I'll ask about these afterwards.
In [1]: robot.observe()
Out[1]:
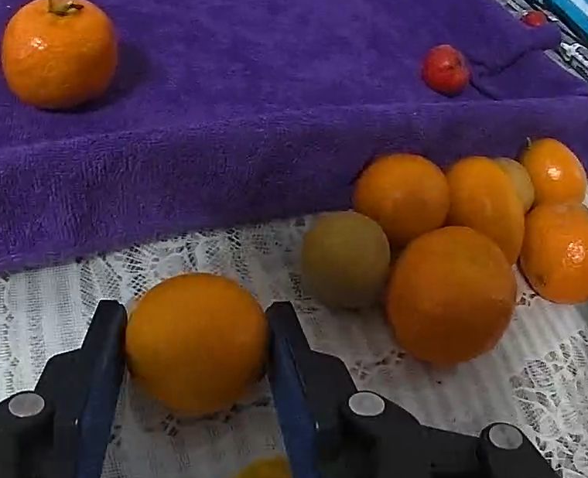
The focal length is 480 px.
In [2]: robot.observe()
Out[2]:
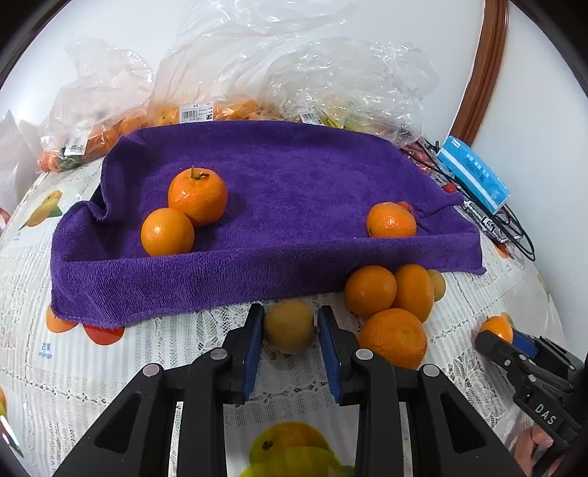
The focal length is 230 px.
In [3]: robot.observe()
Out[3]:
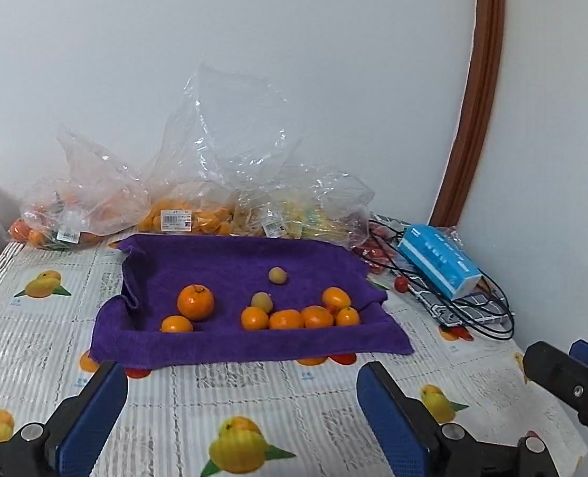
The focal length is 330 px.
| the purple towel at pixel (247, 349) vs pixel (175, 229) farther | pixel (175, 229) |
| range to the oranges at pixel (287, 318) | 362 millimeters |
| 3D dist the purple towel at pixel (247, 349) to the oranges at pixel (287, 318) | 59 millimeters |
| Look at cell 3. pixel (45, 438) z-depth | 51 millimeters |
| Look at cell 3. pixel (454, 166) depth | 751 millimeters |
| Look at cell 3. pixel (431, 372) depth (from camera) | 382 millimeters |
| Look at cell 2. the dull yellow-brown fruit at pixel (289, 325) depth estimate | 102 millimeters |
